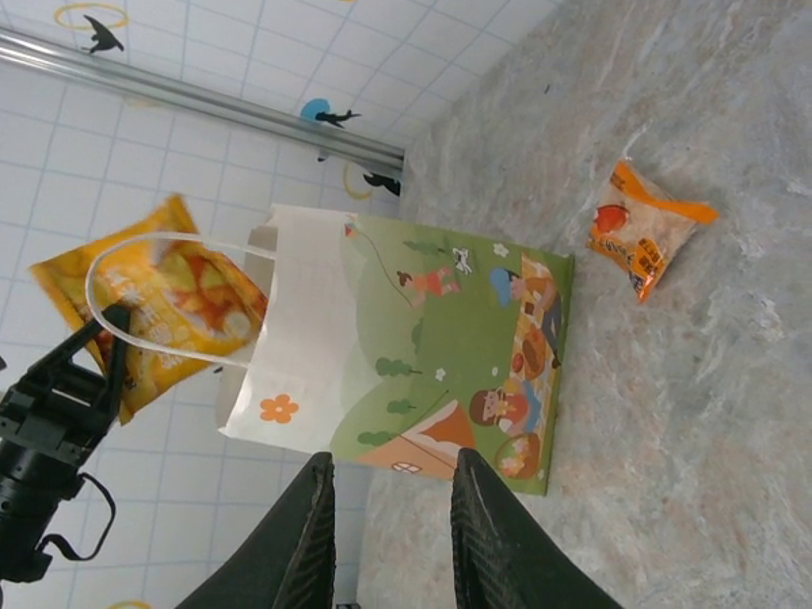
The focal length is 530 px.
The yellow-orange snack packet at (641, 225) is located 34.3 centimeters from the end effector's fingertips.
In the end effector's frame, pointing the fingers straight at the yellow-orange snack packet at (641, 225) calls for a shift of 17.8 centimeters right and 5.4 centimeters down.
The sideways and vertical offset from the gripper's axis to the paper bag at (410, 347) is 1.3 centimeters right and 12.4 centimeters down.
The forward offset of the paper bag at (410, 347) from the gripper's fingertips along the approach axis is 23.6 centimeters.
